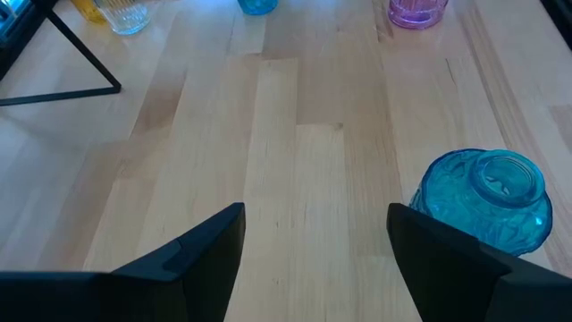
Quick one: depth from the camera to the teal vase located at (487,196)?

133mm

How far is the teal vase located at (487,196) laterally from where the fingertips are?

82mm to the right

